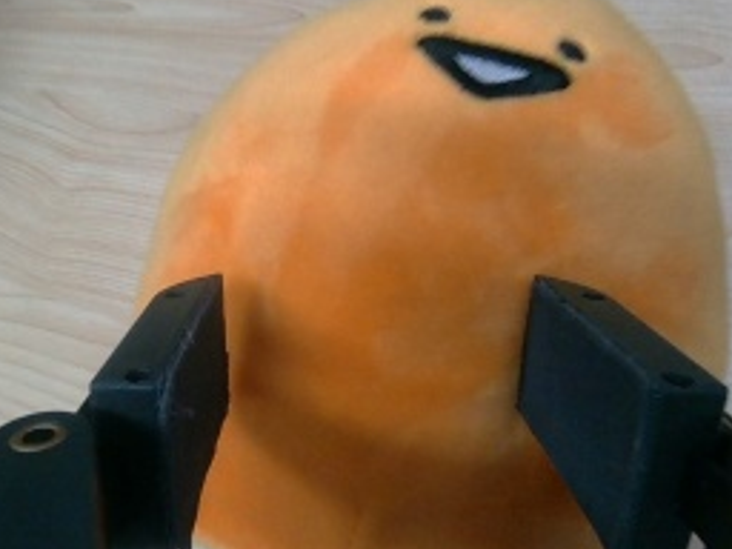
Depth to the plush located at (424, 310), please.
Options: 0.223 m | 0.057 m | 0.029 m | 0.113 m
0.113 m
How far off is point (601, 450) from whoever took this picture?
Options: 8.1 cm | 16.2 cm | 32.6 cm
8.1 cm
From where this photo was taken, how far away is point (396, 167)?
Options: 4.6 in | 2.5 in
4.6 in
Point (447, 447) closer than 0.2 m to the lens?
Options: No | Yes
Yes
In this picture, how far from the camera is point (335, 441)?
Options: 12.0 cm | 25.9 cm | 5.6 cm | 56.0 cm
12.0 cm
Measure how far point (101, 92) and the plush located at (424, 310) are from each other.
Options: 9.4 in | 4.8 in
9.4 in
